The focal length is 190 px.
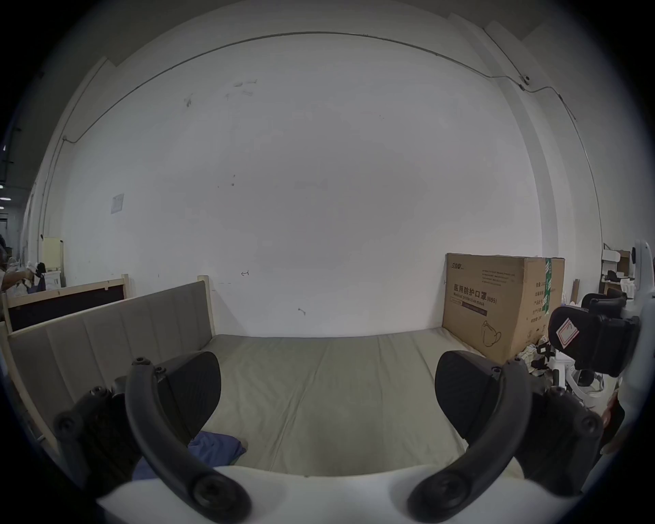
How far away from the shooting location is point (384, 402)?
524 millimetres

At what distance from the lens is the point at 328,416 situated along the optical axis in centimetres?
47.7

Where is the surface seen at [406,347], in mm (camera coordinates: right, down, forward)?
(414, 443, 909)

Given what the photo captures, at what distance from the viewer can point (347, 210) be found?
106.9 cm

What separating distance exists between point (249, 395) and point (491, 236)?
1733 mm

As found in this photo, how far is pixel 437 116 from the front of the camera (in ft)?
3.400

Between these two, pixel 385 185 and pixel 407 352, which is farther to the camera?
pixel 385 185

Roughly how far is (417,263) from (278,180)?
96.4 cm

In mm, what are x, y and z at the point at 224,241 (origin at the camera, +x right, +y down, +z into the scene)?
(-620, -132, 1052)

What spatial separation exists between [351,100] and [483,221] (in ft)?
4.158

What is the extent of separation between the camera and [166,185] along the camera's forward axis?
3.303 ft

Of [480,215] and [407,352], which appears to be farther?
[480,215]

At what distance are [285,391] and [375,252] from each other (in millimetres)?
839

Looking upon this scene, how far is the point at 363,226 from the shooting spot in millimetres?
1078

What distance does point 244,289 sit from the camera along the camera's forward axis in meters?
1.073

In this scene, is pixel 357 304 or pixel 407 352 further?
pixel 357 304

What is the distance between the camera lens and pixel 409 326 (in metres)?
1.121

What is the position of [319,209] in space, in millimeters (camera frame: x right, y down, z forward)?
(-46, -301, 1063)

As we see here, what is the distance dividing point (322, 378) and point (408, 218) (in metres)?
0.972

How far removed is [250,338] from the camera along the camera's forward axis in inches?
41.22

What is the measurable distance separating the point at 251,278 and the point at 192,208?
61.9 centimetres
